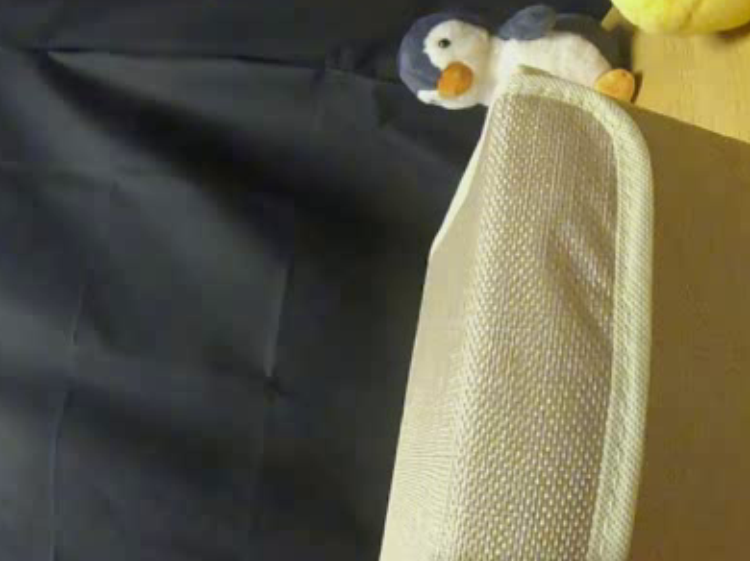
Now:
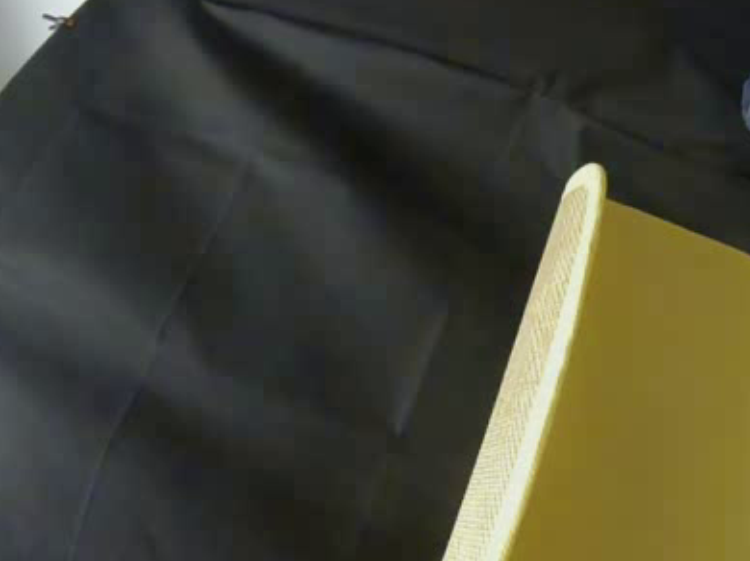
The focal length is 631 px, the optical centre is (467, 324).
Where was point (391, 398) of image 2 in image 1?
[260, 351]
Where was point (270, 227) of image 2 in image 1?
[139, 231]
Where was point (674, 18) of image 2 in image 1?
out of view
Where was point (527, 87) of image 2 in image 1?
[319, 65]
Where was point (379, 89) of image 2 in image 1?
[199, 96]
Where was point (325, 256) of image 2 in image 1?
[186, 246]
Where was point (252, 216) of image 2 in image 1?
[124, 225]
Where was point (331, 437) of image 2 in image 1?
[221, 391]
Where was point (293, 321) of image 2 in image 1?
[172, 304]
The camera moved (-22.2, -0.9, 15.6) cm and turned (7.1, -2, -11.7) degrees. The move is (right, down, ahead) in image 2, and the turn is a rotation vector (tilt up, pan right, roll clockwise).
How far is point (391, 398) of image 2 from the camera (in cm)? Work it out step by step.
Same point in image 1: (260, 351)
Lens distortion: too large to triangulate
Depth: about 86.1 cm
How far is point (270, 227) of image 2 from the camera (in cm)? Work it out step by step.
Same point in image 1: (139, 231)
Lens distortion: too large to triangulate
Depth: about 92.5 cm
